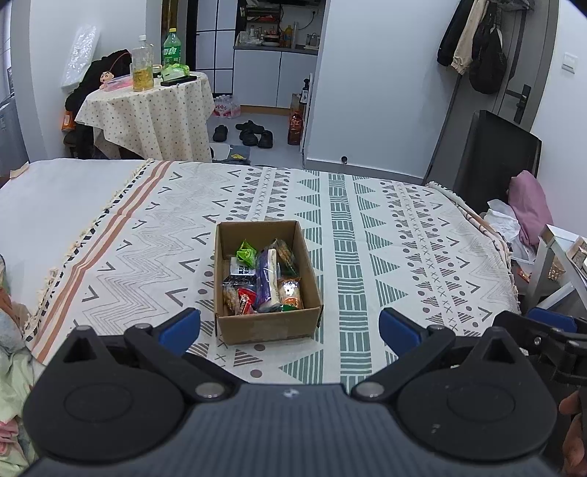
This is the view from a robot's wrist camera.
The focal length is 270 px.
Can you see the brown cardboard box? Answer yes or no.
Yes
